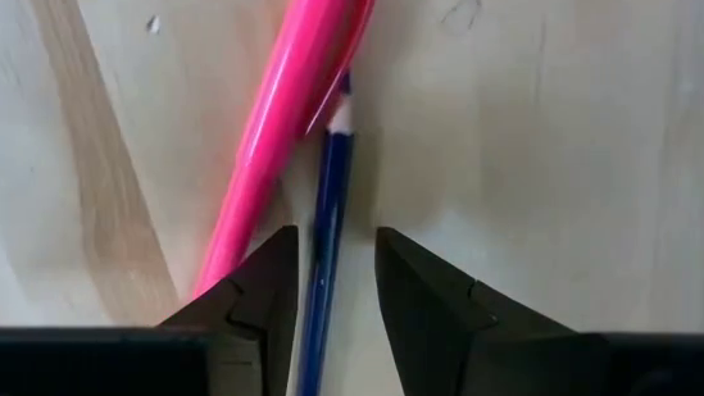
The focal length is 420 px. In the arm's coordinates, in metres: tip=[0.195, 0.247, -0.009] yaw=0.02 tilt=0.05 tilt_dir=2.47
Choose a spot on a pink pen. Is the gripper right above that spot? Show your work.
Pink pen: at (291, 94)
Spot straight below the gripper: (343, 247)
Gap right in the image ≈ -0.013 m
Gap up in the image ≈ 0.040 m
Image right, in the arm's axes = (cos(yaw), sin(yaw)) = (cos(0.02), sin(0.02)) = (1.000, 0.020)
Image up, in the arm's axes = (-sin(yaw), cos(yaw)) = (-0.020, 1.000)
Move = gap right × image right + gap up × image up = -0.013 × (1.000, 0.020) + 0.040 × (-0.020, 1.000) = (-0.014, 0.040) m
New position = tip + move = (0.195, 0.247) + (-0.014, 0.040) = (0.181, 0.287) m
Distance to move = √((-0.014)² + 0.040²) = 0.042 m
Lined up (within 0.02 m)? 0.042 ≥ 0.02, so no
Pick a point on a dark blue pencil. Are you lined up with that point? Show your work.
Dark blue pencil: at (326, 218)
Spot straight below the gripper: (343, 247)
Gap right in the image ≈ -0.005 m
Gap up in the image ≈ 0.009 m
Image right, in the arm's axes = (cos(yaw), sin(yaw)) = (cos(0.02), sin(0.02)) = (1.000, 0.020)
Image up, in the arm's axes = (-sin(yaw), cos(yaw)) = (-0.020, 1.000)
Move = gap right × image right + gap up × image up = -0.005 × (1.000, 0.020) + 0.009 × (-0.020, 1.000) = (-0.005, 0.009) m
New position = tip + move = (0.195, 0.247) + (-0.005, 0.009) = (0.190, 0.256) m
Distance to move = √((-0.005)² + 0.009²) = 0.010 m
Lined up (within 0.02 m)? 0.010 < 0.02, so yes
